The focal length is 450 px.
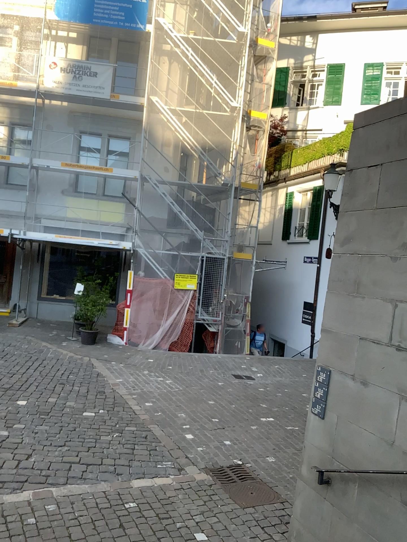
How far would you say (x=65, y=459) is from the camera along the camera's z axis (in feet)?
16.1

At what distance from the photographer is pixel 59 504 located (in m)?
4.09

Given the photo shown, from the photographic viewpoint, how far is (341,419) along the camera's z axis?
3.08m

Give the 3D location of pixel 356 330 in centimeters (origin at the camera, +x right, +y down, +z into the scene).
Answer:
(103, 44, 305)

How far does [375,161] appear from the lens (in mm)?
3064

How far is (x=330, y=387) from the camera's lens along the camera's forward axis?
3.22 m

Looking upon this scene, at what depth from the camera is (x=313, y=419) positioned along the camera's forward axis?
11.1ft

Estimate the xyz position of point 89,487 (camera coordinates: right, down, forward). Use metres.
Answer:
(-1.11, 2.17, 4.43)

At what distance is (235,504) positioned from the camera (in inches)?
172

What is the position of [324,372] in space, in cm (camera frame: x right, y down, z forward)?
(89, 79, 331)

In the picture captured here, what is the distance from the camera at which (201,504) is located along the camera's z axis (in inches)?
169

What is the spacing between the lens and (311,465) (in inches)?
131

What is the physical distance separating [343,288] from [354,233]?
40 centimetres

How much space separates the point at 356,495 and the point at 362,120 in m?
2.50
